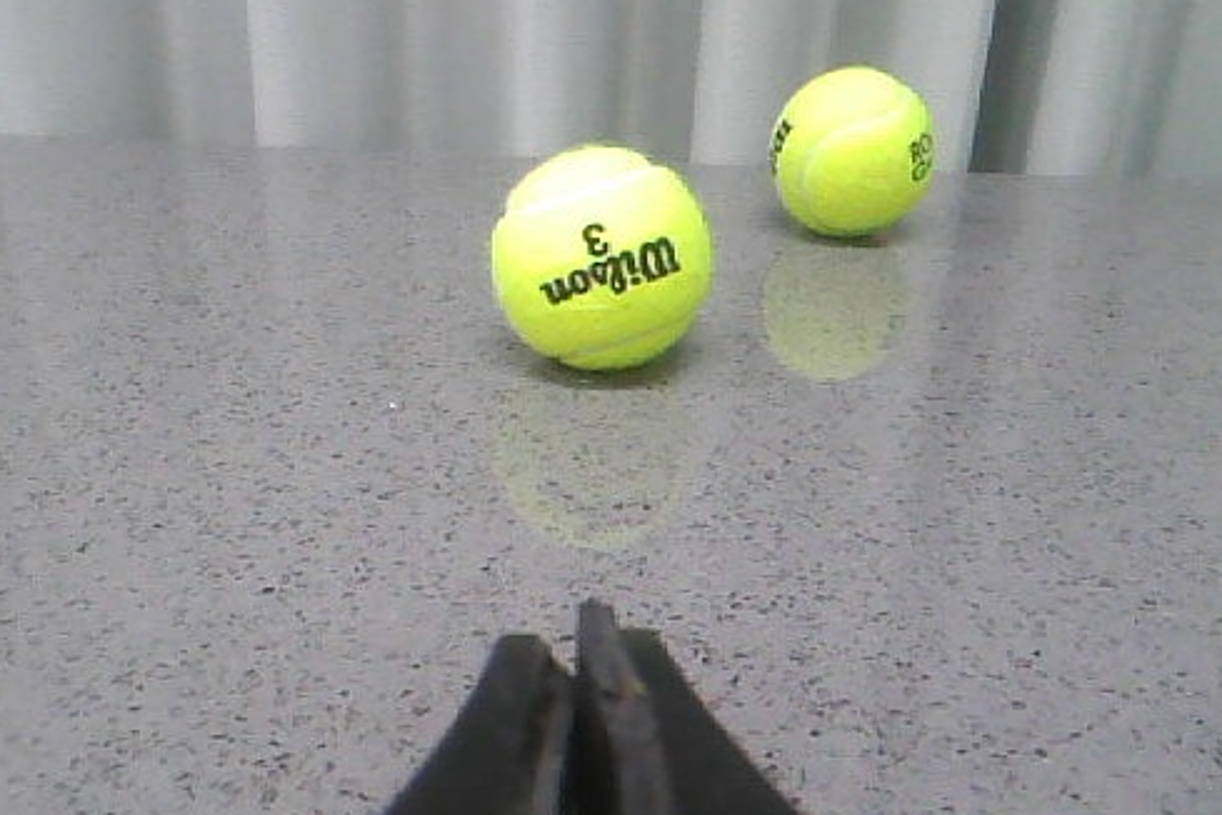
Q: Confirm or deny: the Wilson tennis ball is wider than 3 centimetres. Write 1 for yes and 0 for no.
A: 1
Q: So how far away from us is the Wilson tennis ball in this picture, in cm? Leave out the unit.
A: 34.6
